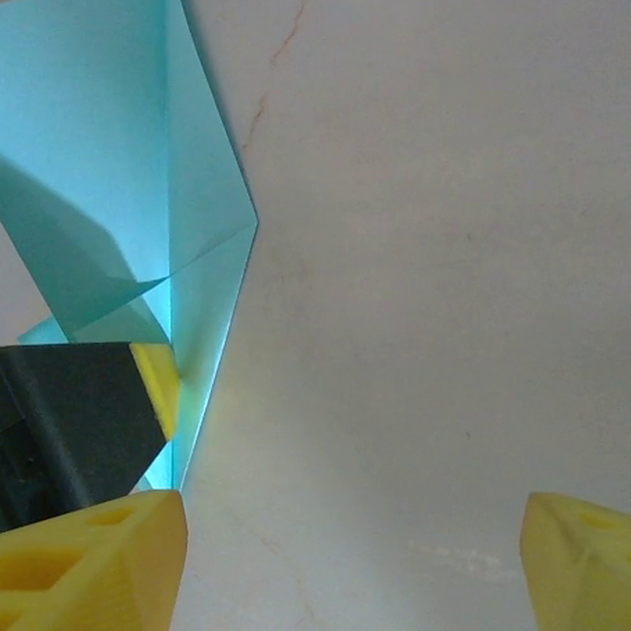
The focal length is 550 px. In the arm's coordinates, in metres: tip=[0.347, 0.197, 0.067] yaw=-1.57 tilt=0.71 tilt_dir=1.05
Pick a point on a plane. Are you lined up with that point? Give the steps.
Plane: at (100, 143)
Going straight down, the gripper lands at: (484, 434)
Offset right in the image ≈ -0.157 m
Offset up in the image ≈ 0.087 m
Image right, in the arm's axes = (cos(yaw), sin(yaw)) = (cos(-1.57), sin(-1.57)) = (0.001, -1.000)
Image up, in the arm's axes = (-sin(yaw), cos(yaw)) = (1.000, 0.001)
Move = offset right * image right + offset up * image up = -0.157 * (0.001, -1.000) + 0.087 * (1.000, 0.001) = (0.087, 0.157) m
Target = tip + move = (0.347, 0.197) + (0.087, 0.157) = (0.434, 0.354) m
Distance to move = sqrt(0.087^2 + 0.157^2) = 0.179 m
Lined up (within 0.02 m)? 0.179 >= 0.02, so no
